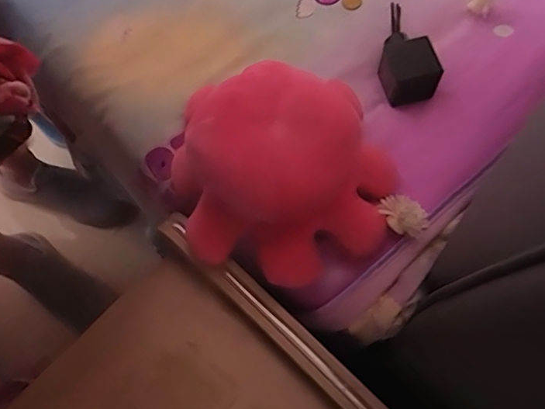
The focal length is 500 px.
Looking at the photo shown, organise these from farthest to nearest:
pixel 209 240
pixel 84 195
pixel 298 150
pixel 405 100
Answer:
pixel 84 195 > pixel 405 100 > pixel 209 240 > pixel 298 150

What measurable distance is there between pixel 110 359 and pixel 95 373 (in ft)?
0.053

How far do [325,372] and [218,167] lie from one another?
18.8cm

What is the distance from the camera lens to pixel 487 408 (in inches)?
16.36

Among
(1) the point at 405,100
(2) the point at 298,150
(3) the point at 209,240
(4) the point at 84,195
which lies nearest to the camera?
(2) the point at 298,150

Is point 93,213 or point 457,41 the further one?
point 93,213

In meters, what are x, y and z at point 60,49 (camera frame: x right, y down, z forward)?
(-0.221, -0.162, 0.505)

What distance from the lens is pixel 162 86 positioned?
48.6cm

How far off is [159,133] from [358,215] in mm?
209

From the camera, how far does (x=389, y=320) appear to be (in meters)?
0.397

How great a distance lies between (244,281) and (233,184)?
10.8 centimetres

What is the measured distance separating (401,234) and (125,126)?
0.918 feet

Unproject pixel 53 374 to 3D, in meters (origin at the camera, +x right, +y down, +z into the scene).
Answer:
(-0.190, 0.147, 0.424)

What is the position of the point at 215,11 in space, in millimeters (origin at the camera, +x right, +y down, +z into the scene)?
(-61, -209, 529)

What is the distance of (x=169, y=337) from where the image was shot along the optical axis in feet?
1.408

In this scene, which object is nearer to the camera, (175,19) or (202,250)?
(202,250)

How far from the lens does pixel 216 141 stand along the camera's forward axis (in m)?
0.361

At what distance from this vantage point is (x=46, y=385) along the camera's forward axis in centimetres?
42.0

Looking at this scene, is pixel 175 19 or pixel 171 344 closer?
pixel 171 344

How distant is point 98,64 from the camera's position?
1.618ft

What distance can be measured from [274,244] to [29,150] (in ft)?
2.231

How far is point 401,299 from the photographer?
39.5cm

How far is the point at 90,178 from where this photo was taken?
843 millimetres
